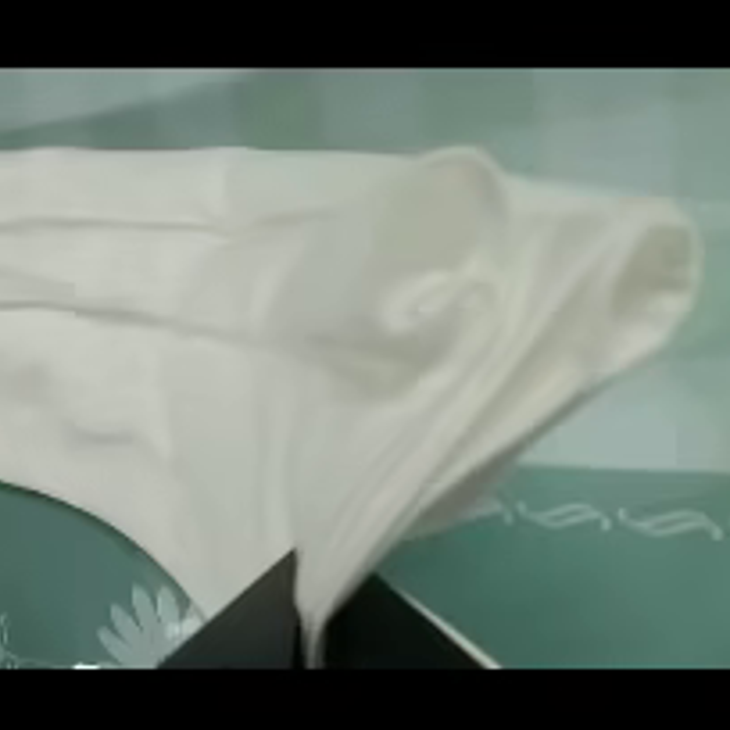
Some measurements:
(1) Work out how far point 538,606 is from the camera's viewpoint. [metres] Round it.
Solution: 0.31 metres
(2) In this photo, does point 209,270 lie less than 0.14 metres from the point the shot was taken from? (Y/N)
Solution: N
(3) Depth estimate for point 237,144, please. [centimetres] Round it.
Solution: 33 centimetres
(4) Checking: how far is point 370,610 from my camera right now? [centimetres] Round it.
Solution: 15 centimetres
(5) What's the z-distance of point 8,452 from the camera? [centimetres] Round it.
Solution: 33 centimetres
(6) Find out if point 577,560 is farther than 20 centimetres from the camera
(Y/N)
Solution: Y
